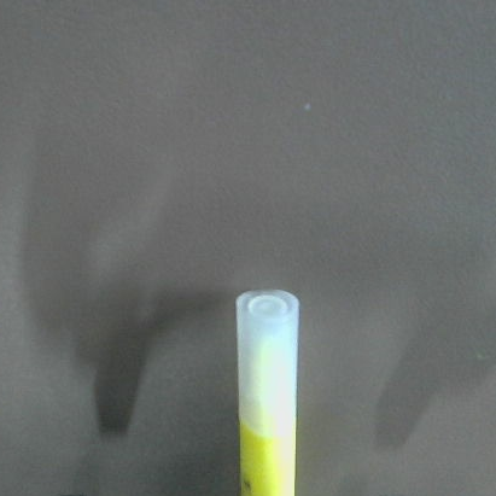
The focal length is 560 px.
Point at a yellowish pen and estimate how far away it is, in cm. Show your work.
Position in the image: (268, 314)
Endpoints: (239, 396), (296, 396)
Span in the image = 296 − 239 = 57 px
True span ≈ 1.5 cm
Distance from the camera = focal length × true span / span in the image = 560 × 1.5 / 57 = 14.7 cm
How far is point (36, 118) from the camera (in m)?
0.131
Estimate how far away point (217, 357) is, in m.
0.153
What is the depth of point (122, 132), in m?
0.131
